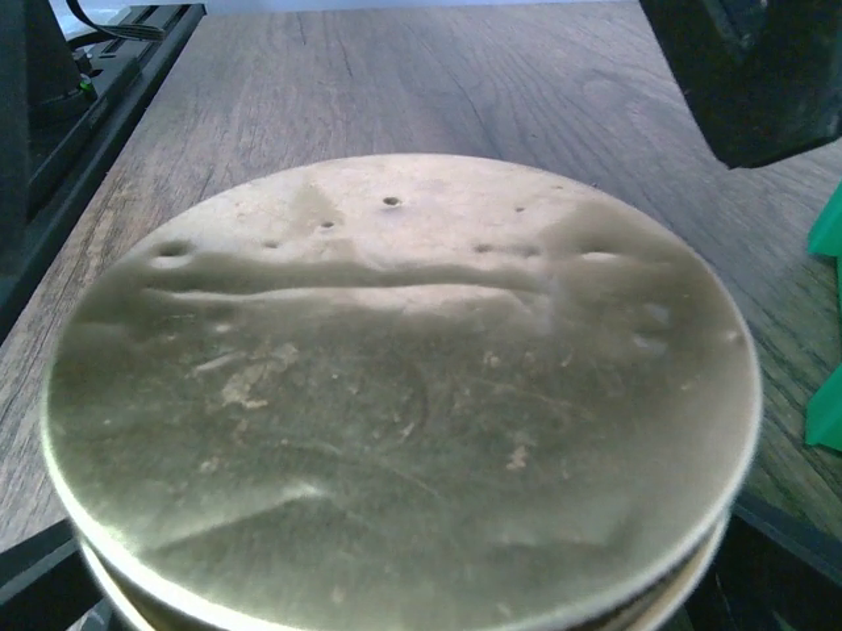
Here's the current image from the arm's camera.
Before approaching the gold metal lid @ x=384, y=393, how far must I move horizontally and vertically to be lined up?
Answer:
0.5 centimeters to the left; 4.2 centimeters up
